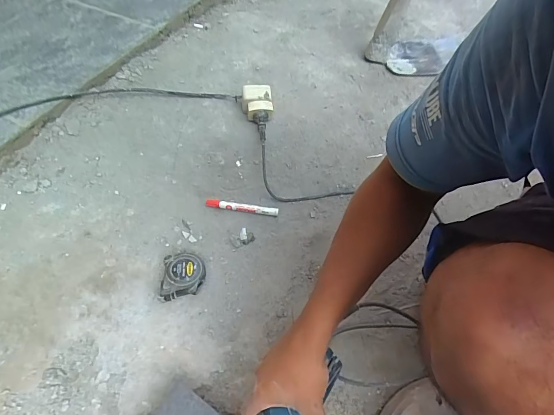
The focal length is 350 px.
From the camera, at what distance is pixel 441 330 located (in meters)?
0.23

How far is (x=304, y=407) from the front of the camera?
1.272 ft

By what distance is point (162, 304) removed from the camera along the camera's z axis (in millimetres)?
592

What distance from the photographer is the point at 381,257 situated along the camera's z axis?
1.310ft

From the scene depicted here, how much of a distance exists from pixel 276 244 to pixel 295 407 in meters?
0.34

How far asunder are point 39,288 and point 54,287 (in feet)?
0.08

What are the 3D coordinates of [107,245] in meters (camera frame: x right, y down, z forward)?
(-0.318, 0.071, 0.656)

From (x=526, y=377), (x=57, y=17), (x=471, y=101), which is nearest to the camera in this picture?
(x=526, y=377)

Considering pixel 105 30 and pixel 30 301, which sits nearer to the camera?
pixel 30 301

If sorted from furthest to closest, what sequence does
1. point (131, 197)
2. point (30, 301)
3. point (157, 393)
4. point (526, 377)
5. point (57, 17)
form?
point (57, 17) → point (131, 197) → point (30, 301) → point (157, 393) → point (526, 377)

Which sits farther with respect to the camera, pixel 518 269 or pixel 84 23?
pixel 84 23

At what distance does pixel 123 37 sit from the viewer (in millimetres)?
956

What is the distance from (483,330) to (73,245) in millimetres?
665

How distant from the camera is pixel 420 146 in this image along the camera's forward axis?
1.063 ft

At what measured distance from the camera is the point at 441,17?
1.17 metres

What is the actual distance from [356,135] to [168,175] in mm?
450

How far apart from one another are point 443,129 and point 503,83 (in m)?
0.07

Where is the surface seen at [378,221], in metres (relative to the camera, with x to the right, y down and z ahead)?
(0.113, 0.015, 0.387)

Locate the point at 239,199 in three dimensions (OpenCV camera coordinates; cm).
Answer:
(-7.9, -1.8, 73.8)

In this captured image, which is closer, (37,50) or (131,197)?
(131,197)

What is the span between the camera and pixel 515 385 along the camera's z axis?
0.19m

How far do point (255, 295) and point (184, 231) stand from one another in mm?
190

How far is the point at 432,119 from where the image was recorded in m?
0.31
